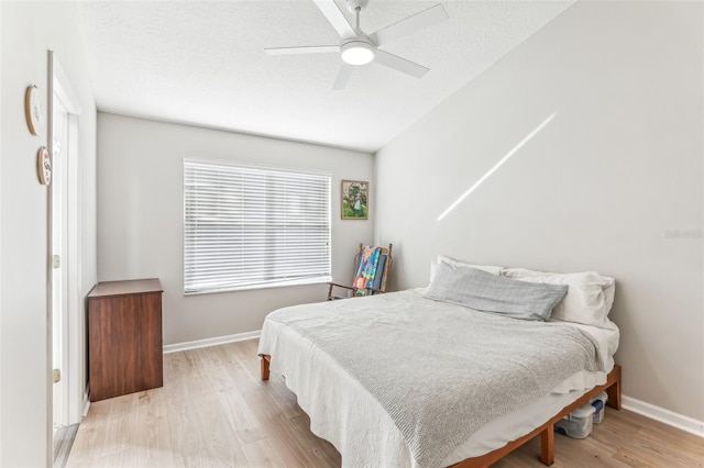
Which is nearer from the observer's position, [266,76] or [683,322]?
[683,322]

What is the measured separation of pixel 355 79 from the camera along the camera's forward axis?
3.05 m

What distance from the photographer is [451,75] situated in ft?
10.6

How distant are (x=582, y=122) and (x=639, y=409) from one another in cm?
212

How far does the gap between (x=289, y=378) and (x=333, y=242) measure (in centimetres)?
243

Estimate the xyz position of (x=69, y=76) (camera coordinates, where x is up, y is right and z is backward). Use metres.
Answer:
(0.86, -1.54, -1.83)

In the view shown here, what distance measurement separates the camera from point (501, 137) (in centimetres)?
314

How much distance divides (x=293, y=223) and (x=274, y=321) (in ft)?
6.02

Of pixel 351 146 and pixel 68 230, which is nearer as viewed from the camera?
pixel 68 230

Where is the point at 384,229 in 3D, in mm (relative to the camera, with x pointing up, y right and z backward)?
(68, 445, -4586)

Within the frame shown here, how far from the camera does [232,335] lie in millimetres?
3723

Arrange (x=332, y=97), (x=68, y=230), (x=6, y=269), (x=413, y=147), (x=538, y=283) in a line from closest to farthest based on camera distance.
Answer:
(x=6, y=269) < (x=68, y=230) < (x=538, y=283) < (x=332, y=97) < (x=413, y=147)

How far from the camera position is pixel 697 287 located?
2.09 metres

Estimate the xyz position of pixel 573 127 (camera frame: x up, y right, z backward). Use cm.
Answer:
(84, 175, -265)

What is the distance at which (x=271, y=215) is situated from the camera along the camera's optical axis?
4.00 m

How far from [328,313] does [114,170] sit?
2426mm

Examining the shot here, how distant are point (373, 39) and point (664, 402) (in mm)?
2985

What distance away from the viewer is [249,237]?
12.7 ft

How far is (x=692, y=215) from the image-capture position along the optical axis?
6.89ft

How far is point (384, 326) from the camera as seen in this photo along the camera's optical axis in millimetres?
2242

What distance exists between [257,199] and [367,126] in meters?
1.55

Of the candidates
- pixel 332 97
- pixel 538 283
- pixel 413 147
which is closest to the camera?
pixel 538 283
